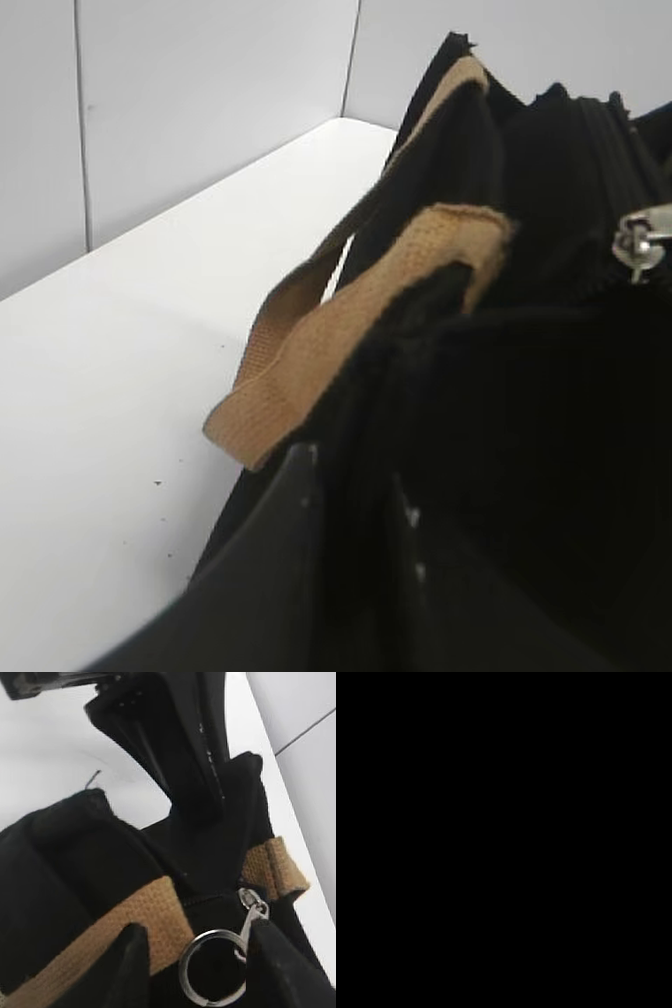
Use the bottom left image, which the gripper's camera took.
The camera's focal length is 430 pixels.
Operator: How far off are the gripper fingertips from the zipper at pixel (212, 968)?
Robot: The distance from the fingertips to the zipper at pixel (212, 968) is 2 centimeters.
